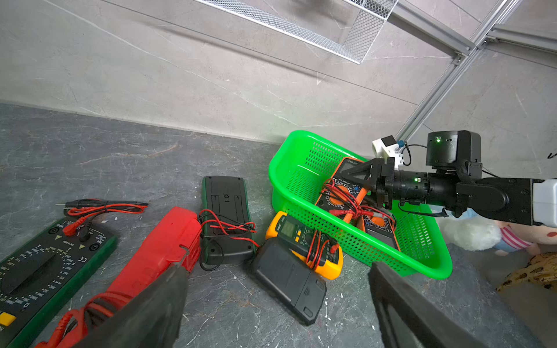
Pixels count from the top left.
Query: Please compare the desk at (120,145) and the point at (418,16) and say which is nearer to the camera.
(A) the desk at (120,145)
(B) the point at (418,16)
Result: A
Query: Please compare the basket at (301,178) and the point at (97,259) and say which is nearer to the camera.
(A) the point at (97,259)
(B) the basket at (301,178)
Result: A
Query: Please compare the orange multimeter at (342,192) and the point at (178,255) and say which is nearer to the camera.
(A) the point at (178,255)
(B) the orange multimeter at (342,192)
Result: A
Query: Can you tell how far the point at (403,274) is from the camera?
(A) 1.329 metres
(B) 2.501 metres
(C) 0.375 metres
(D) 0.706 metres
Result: C
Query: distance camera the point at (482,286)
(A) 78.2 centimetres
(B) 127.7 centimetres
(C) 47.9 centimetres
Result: C
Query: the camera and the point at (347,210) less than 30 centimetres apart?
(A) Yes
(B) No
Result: B
